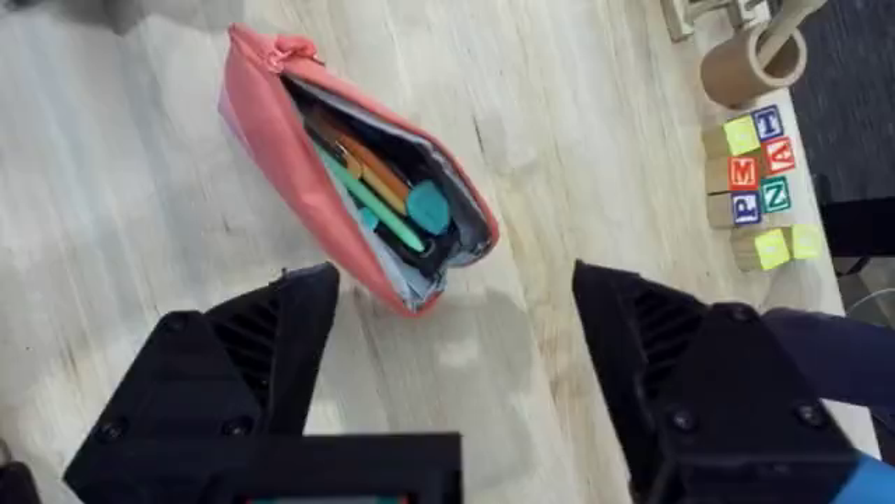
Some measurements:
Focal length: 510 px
**Question:** The bag — how wide is it in reality (cm)? A rough figure will do.
**Answer:** roughly 9 cm

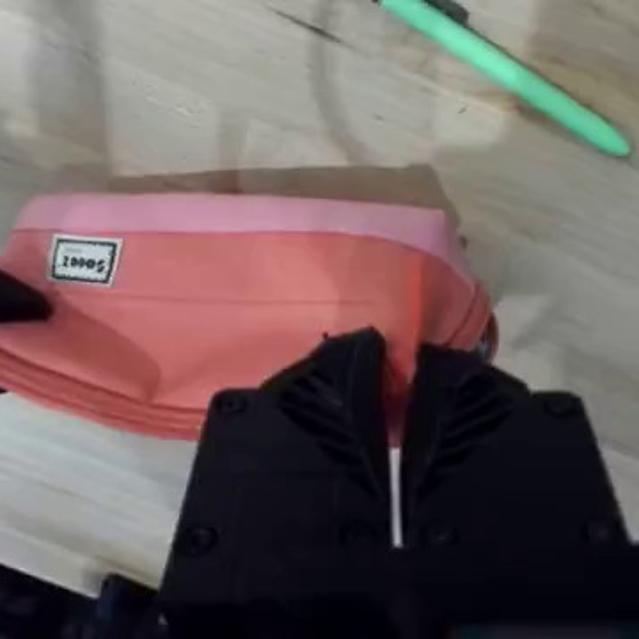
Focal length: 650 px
**Question:** The small white label — how wide is it in reality (cm)? A rough figure will do.
**Answer:** roughly 2 cm

